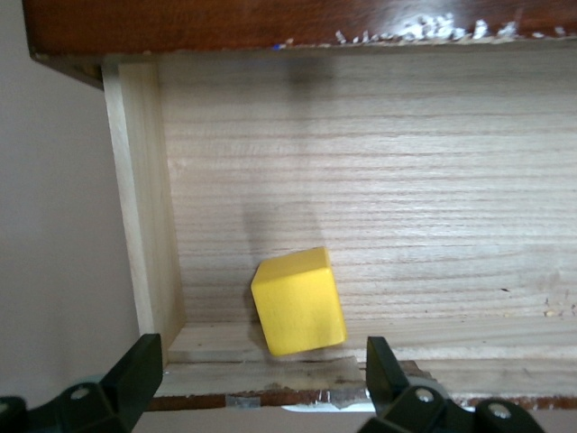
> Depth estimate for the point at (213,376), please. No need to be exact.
Roughly 8 inches from the viewpoint.
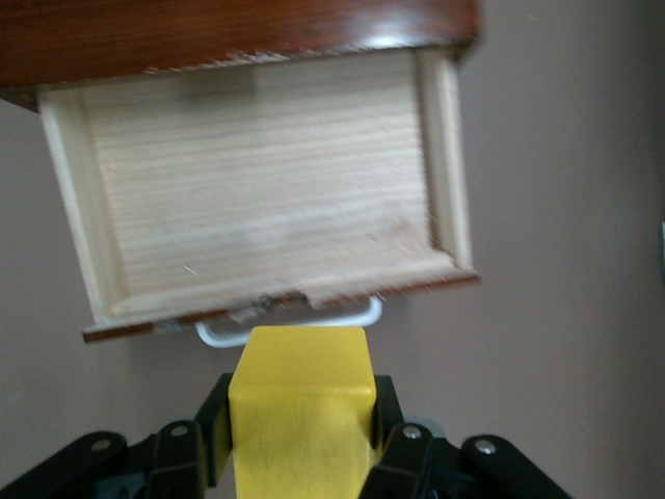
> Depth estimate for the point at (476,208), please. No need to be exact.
Roughly 20 inches from the viewpoint.
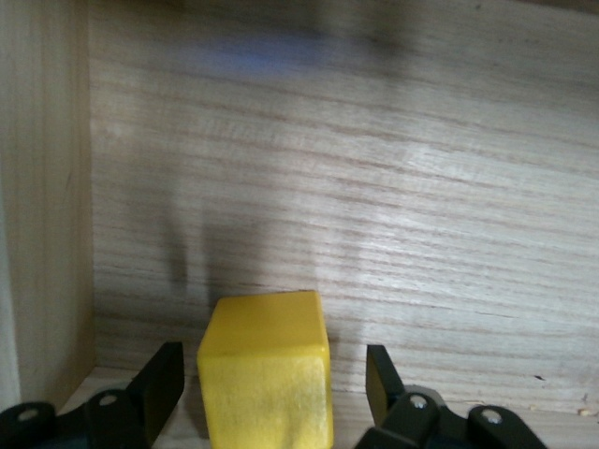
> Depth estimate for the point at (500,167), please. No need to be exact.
Roughly 6 inches from the viewpoint.
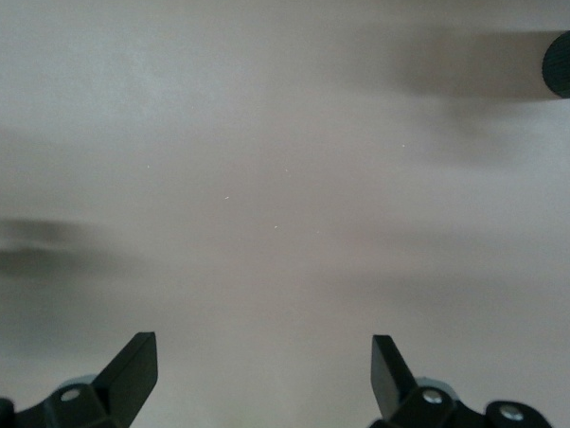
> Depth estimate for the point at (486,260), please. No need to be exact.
Roughly 23 inches from the viewpoint.
